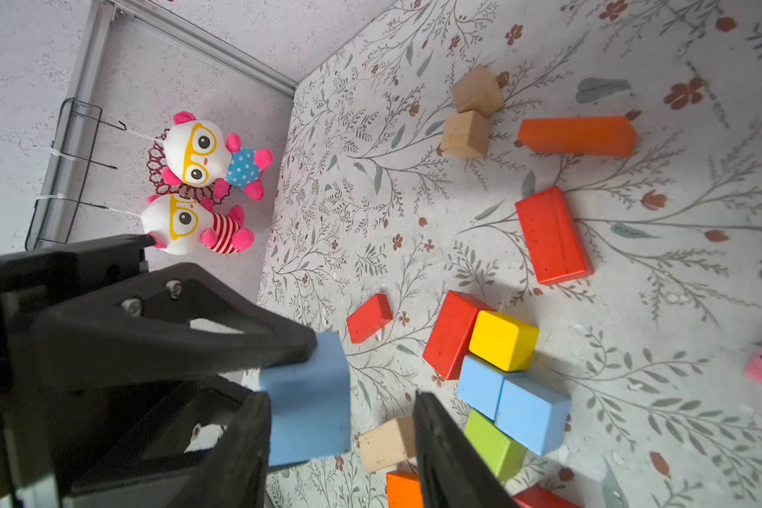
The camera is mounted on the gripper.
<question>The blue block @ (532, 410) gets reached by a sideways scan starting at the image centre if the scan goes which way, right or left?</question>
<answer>Right.</answer>
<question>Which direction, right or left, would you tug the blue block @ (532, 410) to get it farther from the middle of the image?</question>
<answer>Right.</answer>
